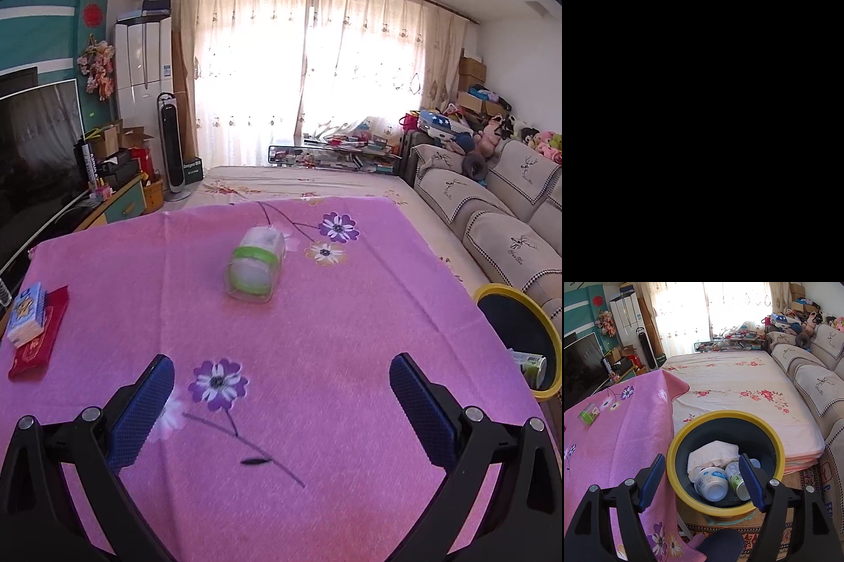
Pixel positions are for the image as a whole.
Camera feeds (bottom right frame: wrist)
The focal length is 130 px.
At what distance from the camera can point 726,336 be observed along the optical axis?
6.749ft

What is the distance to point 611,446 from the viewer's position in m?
0.229

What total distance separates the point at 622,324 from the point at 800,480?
3.111m

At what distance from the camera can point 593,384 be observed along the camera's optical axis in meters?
1.294

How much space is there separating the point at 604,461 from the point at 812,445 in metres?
1.023

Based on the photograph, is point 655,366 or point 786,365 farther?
point 655,366

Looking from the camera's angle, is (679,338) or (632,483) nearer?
(632,483)

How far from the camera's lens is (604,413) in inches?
12.70

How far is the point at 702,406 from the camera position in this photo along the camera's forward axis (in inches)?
41.80

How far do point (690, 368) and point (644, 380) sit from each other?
138.7cm

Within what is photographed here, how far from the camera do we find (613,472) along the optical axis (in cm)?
18.7

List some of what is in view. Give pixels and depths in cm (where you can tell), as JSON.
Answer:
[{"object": "white cup", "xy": [713, 483], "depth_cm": 26.5}, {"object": "bed", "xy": [735, 385], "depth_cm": 121.4}, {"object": "green can", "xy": [736, 480], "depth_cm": 22.3}, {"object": "sofa", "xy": [836, 403]}, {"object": "yellow-rimmed dark bin", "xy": [725, 510], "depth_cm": 16.6}, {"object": "white paper towel", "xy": [714, 454], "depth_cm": 31.7}]

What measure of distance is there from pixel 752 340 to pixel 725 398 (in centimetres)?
156.7

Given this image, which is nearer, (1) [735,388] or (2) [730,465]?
(2) [730,465]

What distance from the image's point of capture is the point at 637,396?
0.340m

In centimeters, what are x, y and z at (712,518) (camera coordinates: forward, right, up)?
(41.1, 3.5, -37.4)

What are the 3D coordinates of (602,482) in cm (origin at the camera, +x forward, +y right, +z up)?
(17.2, -18.9, -11.3)

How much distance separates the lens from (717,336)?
86.37 inches
